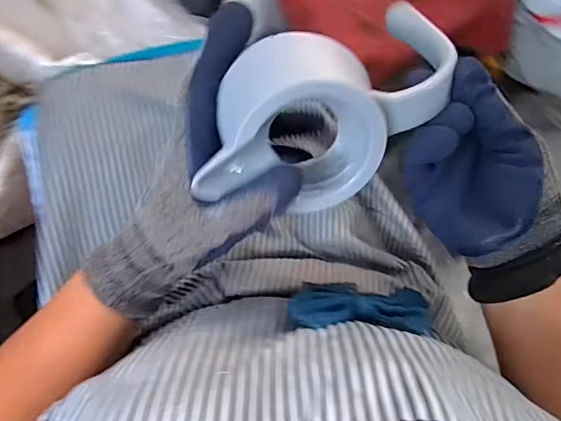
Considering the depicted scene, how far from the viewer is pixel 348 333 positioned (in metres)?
0.254

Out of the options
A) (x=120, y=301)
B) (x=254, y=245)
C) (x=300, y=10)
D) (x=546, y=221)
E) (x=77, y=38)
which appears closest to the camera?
(x=546, y=221)

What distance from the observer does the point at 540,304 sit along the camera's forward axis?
27.2 centimetres

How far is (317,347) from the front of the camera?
0.803 ft

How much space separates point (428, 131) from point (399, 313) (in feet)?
0.356

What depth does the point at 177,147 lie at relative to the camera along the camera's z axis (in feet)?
0.857

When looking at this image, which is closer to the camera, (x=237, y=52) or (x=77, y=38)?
(x=237, y=52)

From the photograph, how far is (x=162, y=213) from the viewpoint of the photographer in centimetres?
26.4

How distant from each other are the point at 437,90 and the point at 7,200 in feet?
1.596

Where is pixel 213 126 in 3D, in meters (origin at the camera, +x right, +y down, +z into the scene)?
(-0.038, -0.048, 0.263)

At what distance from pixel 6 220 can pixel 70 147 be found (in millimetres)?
196

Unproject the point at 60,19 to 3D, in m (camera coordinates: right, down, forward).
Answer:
(-0.285, -0.250, 0.605)

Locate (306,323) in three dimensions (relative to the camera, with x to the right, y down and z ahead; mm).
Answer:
(15, 63, 255)

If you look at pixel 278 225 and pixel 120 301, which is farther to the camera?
pixel 278 225

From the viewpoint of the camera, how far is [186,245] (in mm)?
261

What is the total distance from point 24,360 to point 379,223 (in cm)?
32.2

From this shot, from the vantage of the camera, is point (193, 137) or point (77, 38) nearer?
point (193, 137)

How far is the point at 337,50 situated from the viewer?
10.18 inches

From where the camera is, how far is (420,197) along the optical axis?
0.295 m

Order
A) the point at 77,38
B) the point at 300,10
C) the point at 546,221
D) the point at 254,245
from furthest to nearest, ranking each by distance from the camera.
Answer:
the point at 77,38 > the point at 300,10 > the point at 254,245 > the point at 546,221

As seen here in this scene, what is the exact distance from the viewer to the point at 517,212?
255 millimetres

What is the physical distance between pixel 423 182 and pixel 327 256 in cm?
16.1

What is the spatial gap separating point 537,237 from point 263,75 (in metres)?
0.183
